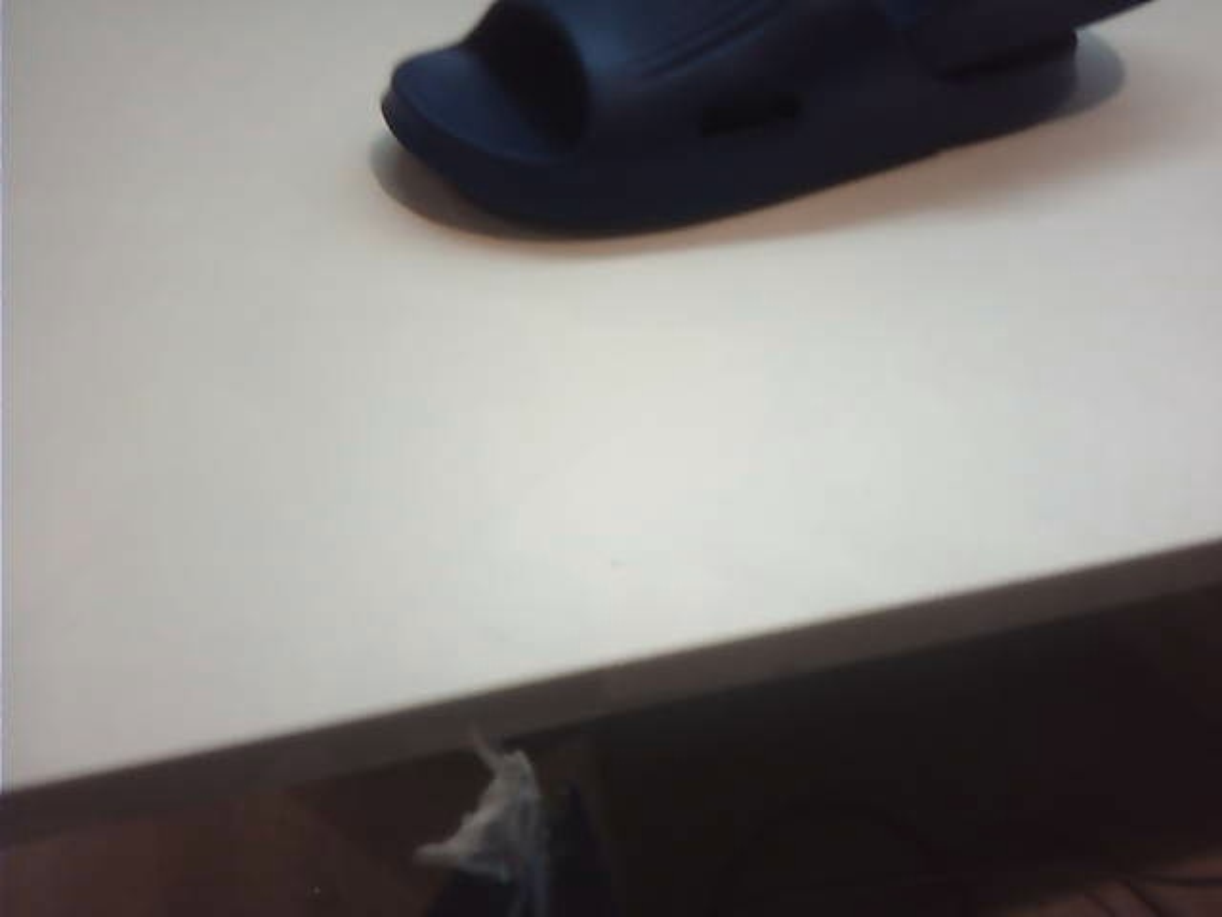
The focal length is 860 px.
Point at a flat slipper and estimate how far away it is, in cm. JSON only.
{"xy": [728, 96], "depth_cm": 28.4}
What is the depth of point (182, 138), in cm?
32.7
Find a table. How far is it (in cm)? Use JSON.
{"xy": [573, 438], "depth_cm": 22.7}
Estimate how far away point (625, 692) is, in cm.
18.7
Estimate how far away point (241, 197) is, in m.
0.301
